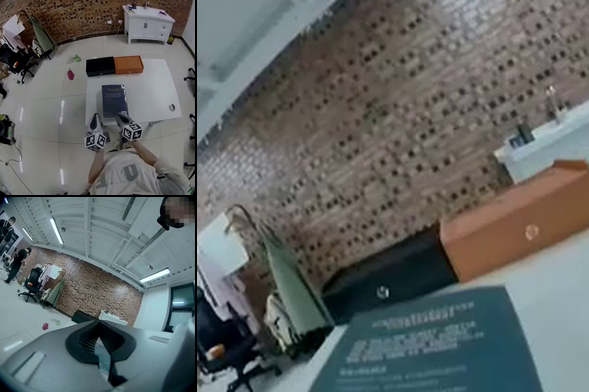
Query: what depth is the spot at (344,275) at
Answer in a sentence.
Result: The spot at (344,275) lies at roughly 1.7 feet from the camera.
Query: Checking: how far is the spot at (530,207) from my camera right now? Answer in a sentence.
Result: The picture puts the spot at (530,207) at a depth of 1.3 feet.
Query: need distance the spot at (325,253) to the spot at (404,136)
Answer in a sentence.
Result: The direct distance between the spot at (325,253) and the spot at (404,136) works out to 3.8 feet.
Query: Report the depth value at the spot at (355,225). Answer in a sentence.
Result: The camera sees the spot at (355,225) at a depth of 7.6 feet.
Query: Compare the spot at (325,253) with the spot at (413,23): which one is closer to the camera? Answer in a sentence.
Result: Comparing how far the spot at (325,253) and the spot at (413,23) are from the camera, the nearer is the spot at (413,23).
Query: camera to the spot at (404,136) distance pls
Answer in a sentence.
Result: Looking through the camera, the spot at (404,136) is about 7.1 feet away.
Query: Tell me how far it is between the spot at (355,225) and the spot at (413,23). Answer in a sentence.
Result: In the real scene, the spot at (355,225) and the spot at (413,23) are separated by 5.3 feet, point to point.
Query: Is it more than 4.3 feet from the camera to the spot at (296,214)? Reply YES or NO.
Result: YES
